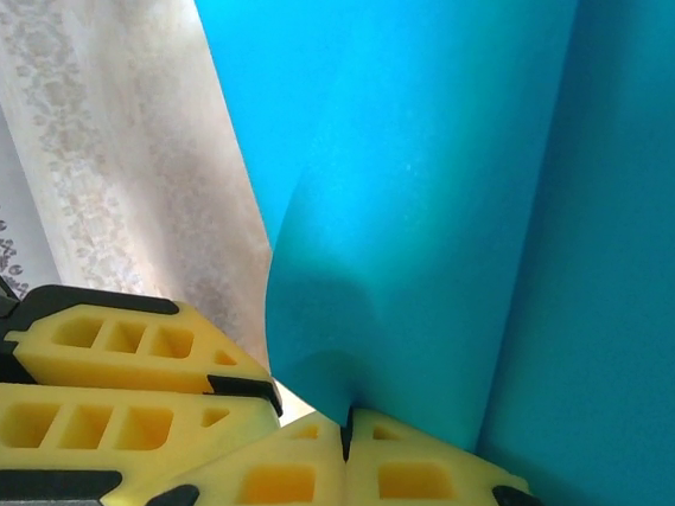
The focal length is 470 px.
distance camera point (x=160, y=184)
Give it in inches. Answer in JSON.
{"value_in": 6.6}
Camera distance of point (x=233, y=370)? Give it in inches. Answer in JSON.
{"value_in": 4.6}
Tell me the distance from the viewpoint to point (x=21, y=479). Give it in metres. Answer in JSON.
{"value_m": 0.087}
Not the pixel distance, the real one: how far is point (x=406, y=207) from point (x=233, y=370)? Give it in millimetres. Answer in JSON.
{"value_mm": 71}
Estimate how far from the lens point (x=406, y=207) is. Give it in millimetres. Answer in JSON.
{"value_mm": 67}
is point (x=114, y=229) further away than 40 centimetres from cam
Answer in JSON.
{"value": false}
